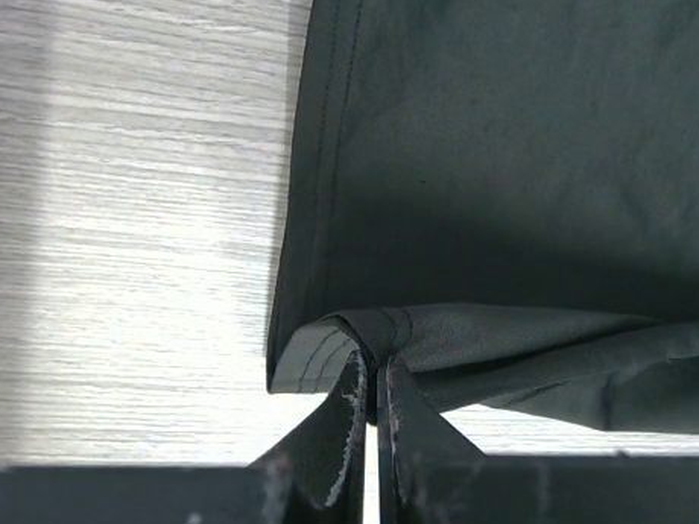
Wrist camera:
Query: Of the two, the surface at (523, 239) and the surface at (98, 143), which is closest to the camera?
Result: the surface at (98, 143)
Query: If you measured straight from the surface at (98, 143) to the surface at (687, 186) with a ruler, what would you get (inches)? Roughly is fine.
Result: 9 in
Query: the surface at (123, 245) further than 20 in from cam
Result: nope
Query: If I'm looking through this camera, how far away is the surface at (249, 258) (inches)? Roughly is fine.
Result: 9 in
